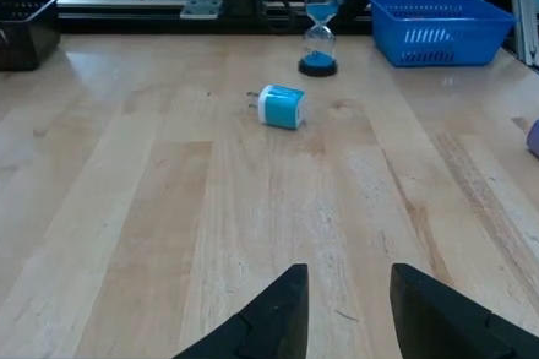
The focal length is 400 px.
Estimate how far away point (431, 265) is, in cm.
23.6
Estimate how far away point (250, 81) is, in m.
0.426
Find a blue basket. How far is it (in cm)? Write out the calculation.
Position in the image: (434, 31)
Edges: (374, 31), (508, 31)
Span in pixels = 508 − 374 = 134 px
True span ≈ 15.6 cm
Distance = focal length × true span ÷ span in pixels = 400 × 15.6 ÷ 134 = 46.6 cm
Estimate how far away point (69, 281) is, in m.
0.217
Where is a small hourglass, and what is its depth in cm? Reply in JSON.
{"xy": [320, 31], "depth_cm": 43.4}
